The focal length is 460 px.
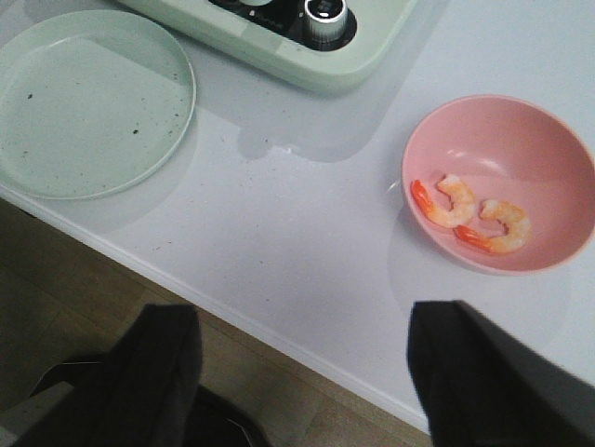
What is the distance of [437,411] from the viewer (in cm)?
9.3

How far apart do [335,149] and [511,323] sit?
19.0 centimetres

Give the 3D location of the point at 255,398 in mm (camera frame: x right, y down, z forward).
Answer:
(-91, 425, 1057)

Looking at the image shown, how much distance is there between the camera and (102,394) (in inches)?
3.24

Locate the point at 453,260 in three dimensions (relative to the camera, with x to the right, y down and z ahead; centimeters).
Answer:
(10.6, 3.2, 30.7)

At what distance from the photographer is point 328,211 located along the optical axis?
36.9cm

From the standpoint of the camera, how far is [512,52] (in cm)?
42.7

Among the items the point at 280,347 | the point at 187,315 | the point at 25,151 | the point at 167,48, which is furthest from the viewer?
the point at 167,48

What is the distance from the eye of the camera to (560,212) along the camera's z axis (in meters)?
0.33

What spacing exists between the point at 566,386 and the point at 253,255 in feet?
0.95

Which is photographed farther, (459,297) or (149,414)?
(459,297)

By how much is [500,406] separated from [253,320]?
0.27 m

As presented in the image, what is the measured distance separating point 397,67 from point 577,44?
174 mm

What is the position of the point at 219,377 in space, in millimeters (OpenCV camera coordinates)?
(-174, 383, 1071)

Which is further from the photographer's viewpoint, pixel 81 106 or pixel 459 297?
pixel 81 106

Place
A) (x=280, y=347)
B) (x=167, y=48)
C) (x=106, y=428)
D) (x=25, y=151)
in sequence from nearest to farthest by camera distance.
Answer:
(x=106, y=428)
(x=280, y=347)
(x=25, y=151)
(x=167, y=48)

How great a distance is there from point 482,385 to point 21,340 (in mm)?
1247

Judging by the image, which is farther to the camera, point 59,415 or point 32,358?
point 32,358

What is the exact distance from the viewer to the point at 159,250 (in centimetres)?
35.5

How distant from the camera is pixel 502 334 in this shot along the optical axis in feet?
0.31

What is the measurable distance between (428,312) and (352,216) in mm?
263

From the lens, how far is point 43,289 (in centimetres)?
113.8

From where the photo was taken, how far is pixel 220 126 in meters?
0.40
